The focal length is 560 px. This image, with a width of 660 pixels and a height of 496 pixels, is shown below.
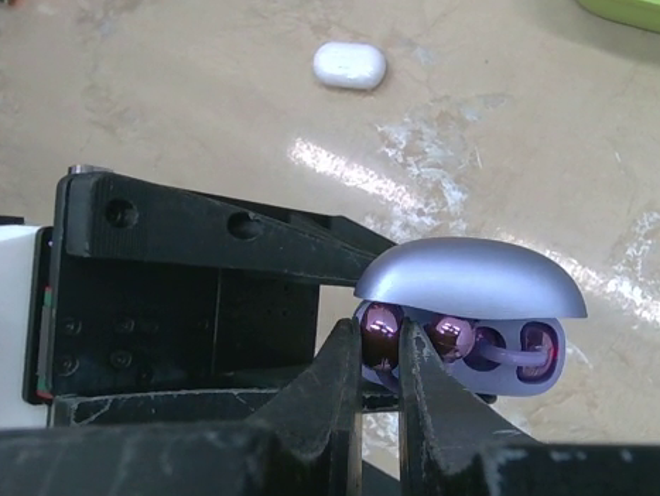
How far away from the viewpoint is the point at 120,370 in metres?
0.16

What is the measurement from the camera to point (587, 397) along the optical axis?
1.384ft

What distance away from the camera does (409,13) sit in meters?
0.51

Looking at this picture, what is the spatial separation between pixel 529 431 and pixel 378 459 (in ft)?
0.42

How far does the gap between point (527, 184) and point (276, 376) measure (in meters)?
0.35

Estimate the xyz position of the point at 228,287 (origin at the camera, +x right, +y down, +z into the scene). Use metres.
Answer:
(-0.033, 0.013, 0.189)

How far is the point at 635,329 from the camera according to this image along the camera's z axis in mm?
417

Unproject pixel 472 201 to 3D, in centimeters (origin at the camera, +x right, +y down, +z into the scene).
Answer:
(12.3, -4.0, 47.2)

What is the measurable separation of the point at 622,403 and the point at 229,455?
46.1 centimetres

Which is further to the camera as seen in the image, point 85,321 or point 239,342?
point 239,342

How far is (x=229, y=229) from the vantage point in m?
0.16

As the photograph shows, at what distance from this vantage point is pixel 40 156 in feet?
2.04

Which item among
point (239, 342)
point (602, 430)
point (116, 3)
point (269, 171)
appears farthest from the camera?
point (116, 3)

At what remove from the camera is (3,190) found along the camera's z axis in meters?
0.63

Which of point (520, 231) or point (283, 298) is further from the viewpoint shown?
point (520, 231)

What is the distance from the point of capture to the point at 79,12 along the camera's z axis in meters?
0.63

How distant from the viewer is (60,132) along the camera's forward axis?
61.8 cm

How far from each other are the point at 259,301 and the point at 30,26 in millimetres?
604

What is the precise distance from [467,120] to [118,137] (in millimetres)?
353

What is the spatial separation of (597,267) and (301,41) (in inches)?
13.48

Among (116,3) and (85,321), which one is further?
(116,3)

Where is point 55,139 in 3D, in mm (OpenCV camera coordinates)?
(-287, -114, 618)

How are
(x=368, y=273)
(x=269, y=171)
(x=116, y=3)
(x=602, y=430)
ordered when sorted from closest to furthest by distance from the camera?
(x=368, y=273)
(x=602, y=430)
(x=269, y=171)
(x=116, y=3)
